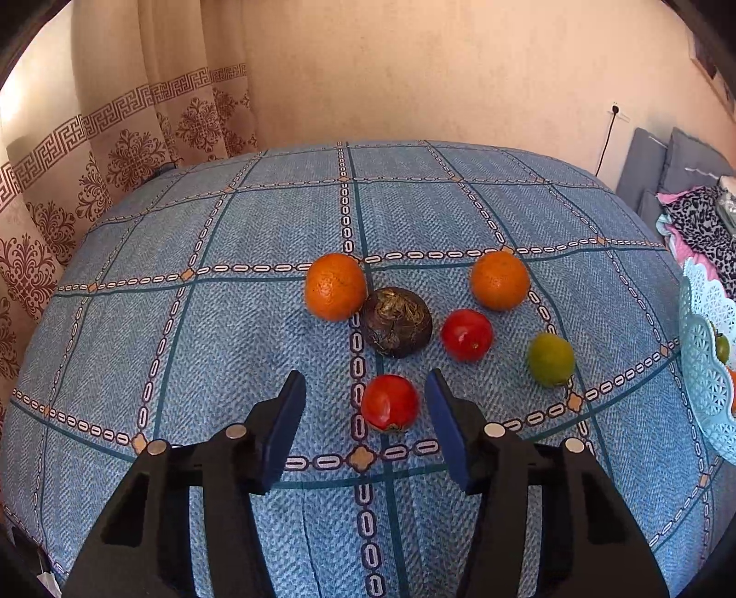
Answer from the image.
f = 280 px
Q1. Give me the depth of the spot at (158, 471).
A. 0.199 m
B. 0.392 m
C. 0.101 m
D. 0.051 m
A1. D.

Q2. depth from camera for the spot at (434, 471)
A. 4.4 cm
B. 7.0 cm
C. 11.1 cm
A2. C.

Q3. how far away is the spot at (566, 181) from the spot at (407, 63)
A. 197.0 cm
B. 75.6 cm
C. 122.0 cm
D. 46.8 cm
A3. B.

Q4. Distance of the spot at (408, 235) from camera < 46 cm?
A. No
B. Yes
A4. B.

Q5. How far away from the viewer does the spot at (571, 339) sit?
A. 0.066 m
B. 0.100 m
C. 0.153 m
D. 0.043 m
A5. C.

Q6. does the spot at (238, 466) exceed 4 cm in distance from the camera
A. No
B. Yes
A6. B.

